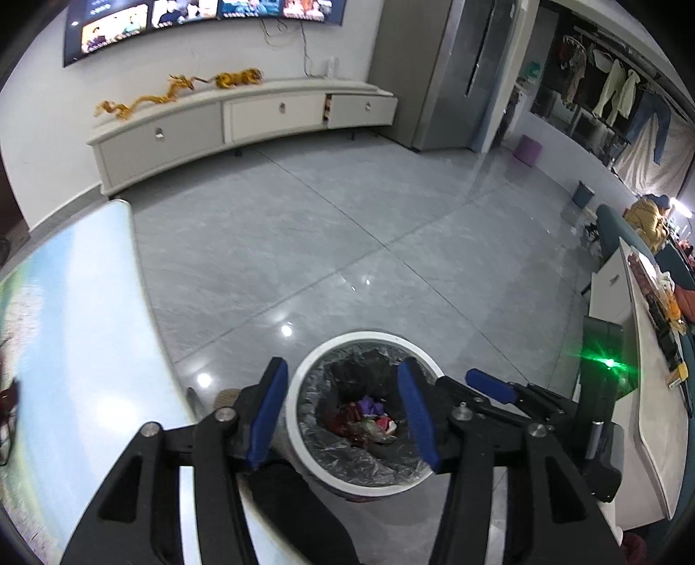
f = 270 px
From this vantage point, how far off is the white-rimmed trash bin at [365, 336]?
roughly 16.0 in
The surface at [483, 280] or the surface at [175, 269]: which one is nearer the camera?
the surface at [175, 269]
What is the depth value of the long TV cabinet at [239, 117]?
roughly 39.5 in
If you measured from the camera, would the surface at [367, 103] or the surface at [504, 343] be closer?
the surface at [504, 343]
the surface at [375, 416] further from lens than the surface at [347, 159]
Reply YES or NO.
NO
Could you estimate how far the surface at [350, 112] is from the camera?
roughly 52.6 in
Please determine how far apart the surface at [504, 343] and the long TV cabinet at [239, 117] are.
roughly 57.7 in
